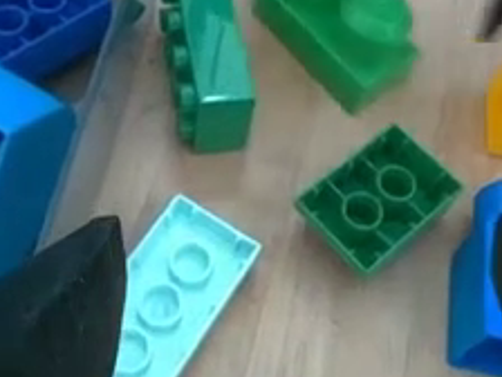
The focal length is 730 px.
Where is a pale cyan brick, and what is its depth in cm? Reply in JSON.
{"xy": [178, 290], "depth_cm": 21.6}
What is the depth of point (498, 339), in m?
0.200
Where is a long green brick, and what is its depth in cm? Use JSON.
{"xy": [207, 50], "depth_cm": 24.4}
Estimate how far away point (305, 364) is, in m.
0.219
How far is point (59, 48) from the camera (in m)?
0.251
